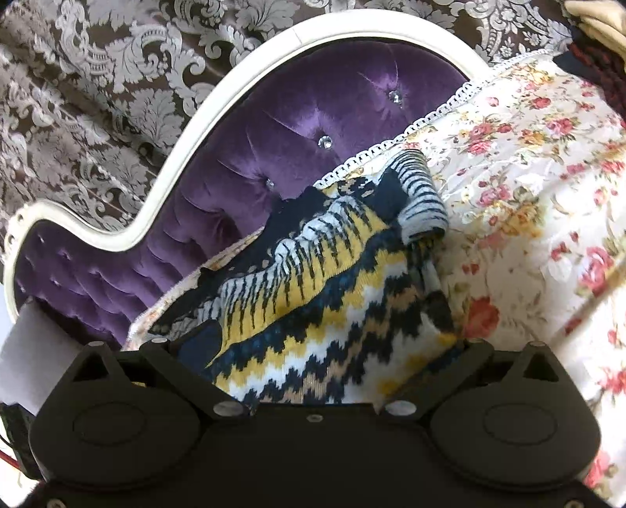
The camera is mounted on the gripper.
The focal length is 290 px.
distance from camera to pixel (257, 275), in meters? 0.242
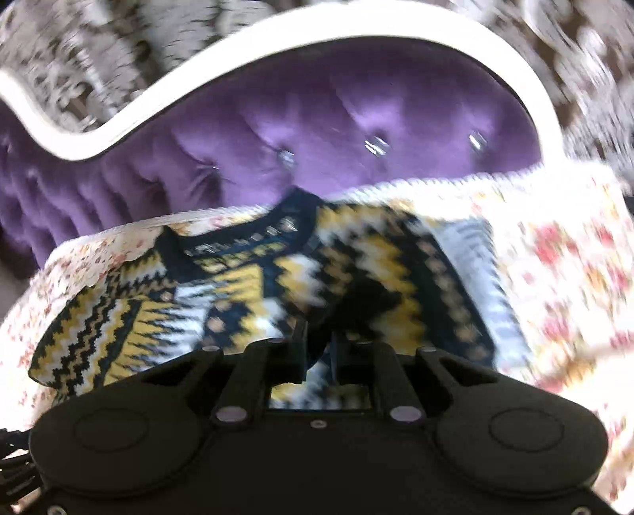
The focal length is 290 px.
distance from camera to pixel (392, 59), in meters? 0.212
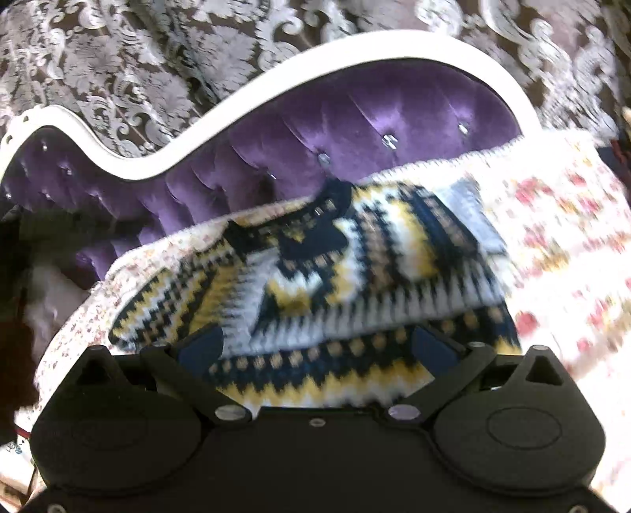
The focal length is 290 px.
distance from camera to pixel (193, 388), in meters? 0.065
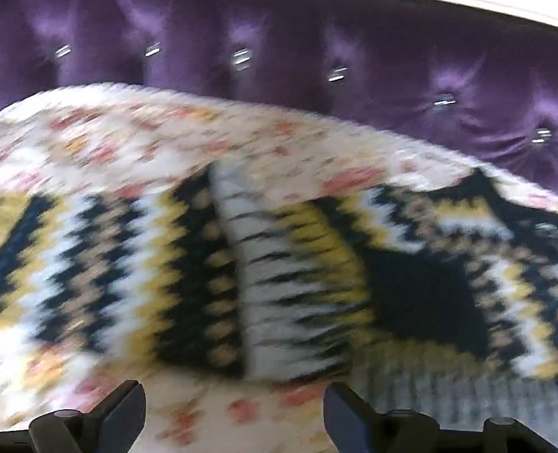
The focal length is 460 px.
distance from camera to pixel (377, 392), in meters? 0.180
